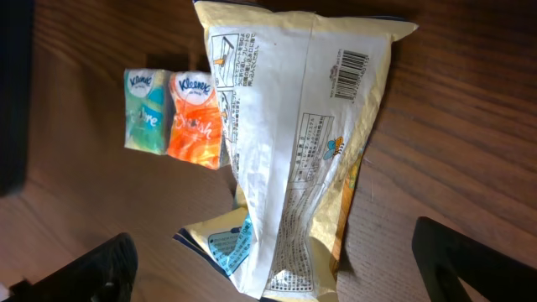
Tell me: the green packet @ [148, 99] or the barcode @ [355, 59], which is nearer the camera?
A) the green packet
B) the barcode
B) the barcode
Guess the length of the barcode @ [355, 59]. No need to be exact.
1 in
